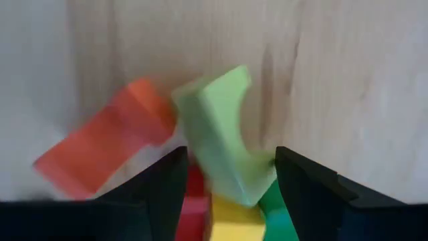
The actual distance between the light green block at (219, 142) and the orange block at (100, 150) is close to 59 millimetres.
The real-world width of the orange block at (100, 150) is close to 26 millimetres.
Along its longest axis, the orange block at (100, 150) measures 68 millimetres.
